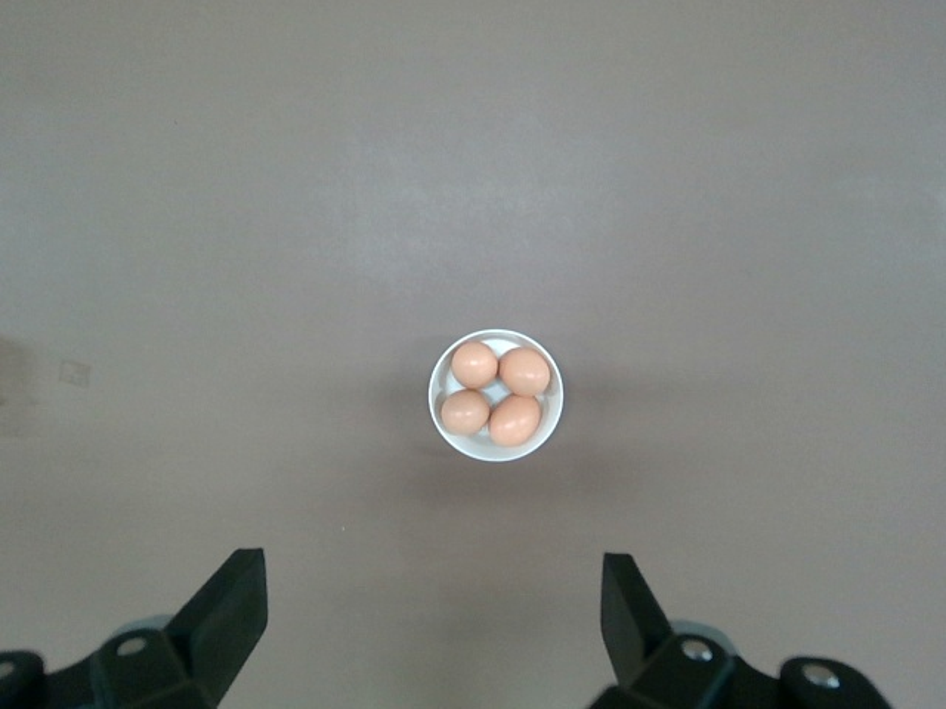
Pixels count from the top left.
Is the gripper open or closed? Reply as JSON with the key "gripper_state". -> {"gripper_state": "open"}
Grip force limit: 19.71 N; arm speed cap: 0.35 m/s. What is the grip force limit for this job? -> The grip force limit is 19.71 N.
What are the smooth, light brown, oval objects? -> Brown eggs
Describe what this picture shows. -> A small white bowl holding four brown eggs sits on a plain grey surface, with two black gripper fingers at the bottom of the view.
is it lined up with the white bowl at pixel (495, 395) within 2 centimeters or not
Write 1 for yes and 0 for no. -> 0
